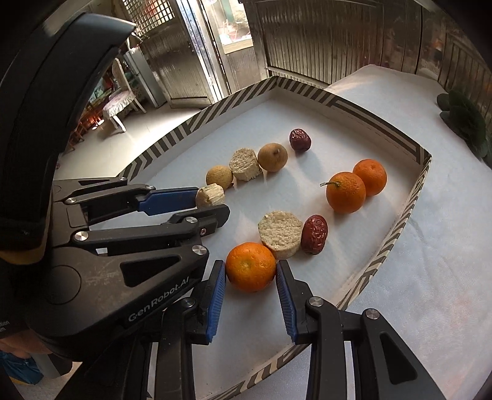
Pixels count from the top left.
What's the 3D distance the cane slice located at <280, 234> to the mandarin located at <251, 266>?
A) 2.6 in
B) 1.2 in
B
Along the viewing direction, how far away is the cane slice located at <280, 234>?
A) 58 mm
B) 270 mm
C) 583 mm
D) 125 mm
D
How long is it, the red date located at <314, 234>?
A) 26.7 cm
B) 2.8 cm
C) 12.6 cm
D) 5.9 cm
B
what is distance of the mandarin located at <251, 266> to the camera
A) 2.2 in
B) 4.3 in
B
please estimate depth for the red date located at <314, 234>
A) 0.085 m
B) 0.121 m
B
